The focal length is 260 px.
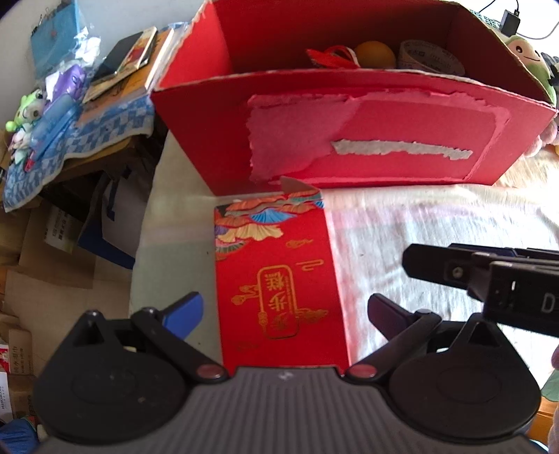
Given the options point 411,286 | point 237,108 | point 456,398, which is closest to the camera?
point 456,398

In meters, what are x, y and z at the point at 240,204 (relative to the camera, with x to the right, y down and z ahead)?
(-0.030, -0.020, 0.170)

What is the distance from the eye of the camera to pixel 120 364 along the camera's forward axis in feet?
0.18

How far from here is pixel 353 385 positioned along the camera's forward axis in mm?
56

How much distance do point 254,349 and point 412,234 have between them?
0.15 m

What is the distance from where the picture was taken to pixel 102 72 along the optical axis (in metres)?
0.34

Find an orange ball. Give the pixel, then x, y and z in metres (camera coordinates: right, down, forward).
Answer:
(376, 52), at (0.095, -0.193, 0.213)

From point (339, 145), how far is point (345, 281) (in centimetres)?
9.6

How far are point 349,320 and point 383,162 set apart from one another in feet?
0.39

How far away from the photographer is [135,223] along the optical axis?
73.6 cm

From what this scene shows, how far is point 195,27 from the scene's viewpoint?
156 millimetres

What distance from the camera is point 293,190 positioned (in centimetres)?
19.4

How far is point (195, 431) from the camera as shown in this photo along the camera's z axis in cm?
3.9

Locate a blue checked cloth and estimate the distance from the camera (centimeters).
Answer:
(87, 140), 34.5 centimeters

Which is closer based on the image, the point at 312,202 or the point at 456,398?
the point at 456,398

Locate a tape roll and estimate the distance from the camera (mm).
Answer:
(430,59), 227 mm

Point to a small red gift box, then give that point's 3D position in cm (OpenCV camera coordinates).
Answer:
(280, 276), at (-0.4, 2.4, 15.0)

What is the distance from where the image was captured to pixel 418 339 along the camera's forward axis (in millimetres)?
74

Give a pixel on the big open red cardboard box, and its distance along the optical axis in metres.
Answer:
[367,140], 0.155 metres

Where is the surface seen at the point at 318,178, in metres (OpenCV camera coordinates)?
(0.025, -0.043, 0.196)

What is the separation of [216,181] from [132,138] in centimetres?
25.4

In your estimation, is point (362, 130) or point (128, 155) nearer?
point (362, 130)
